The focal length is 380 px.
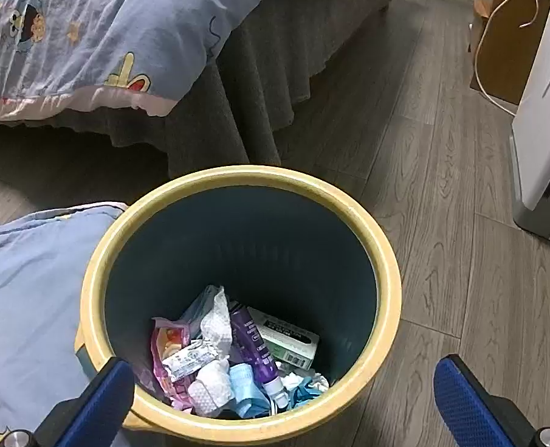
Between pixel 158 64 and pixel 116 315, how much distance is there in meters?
0.23

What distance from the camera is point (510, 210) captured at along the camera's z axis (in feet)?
2.31

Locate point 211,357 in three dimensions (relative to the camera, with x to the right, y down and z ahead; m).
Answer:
(-0.066, 0.137, 0.366)

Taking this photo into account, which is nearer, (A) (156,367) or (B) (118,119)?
(A) (156,367)

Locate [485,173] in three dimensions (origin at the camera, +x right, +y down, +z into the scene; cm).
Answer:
(50.0, -13.1, 78.6)

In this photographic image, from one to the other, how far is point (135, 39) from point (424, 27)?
170.5 cm

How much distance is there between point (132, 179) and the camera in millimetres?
764

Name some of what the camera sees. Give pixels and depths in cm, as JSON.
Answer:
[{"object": "trash bin", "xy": [367, 250], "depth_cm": 31.0}]

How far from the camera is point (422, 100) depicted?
1.01m

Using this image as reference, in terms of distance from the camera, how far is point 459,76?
1.16m

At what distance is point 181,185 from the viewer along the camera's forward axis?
0.36 metres

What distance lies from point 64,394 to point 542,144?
84.7 cm

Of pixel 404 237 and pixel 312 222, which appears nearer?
pixel 312 222

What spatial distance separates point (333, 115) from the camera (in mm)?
930

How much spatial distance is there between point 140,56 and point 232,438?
0.34 meters

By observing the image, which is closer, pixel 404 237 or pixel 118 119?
pixel 118 119

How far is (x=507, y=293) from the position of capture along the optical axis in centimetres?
56.4

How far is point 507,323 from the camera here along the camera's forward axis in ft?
1.72
